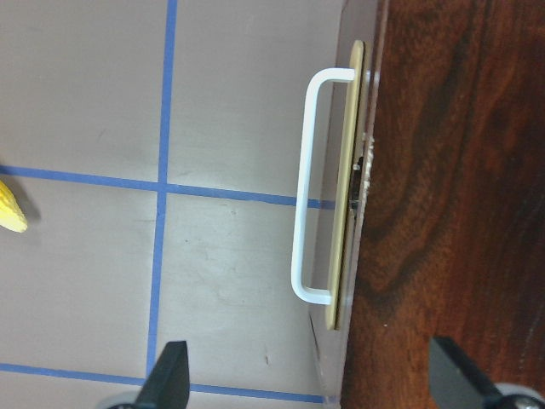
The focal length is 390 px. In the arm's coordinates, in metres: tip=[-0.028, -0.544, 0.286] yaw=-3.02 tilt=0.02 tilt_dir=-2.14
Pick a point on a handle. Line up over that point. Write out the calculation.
Handle: pixel (317, 296)
Going straight down, the gripper lands at: (291, 268)
Offset right in the picture ~ 0.018 m
Offset up in the picture ~ -0.021 m
Picture right, in the arm's axes = (cos(yaw), sin(yaw)) = (cos(-3.02), sin(-3.02)) = (-0.993, -0.121)
Picture up, in the arm's axes = (-sin(yaw), cos(yaw)) = (0.121, -0.993)
Move = offset right * picture right + offset up * picture up = 0.018 * (-0.993, -0.121) + (-0.021) * (0.121, -0.993) = (-0.020, 0.019) m
Goal = tip + move = (-0.028, -0.544) + (-0.020, 0.019) = (-0.048, -0.525) m
Distance to move = sqrt((-0.020)**2 + 0.019**2) = 0.028 m
Lined up before the move (within 0.02 m)? 0.028 >= 0.02, so no
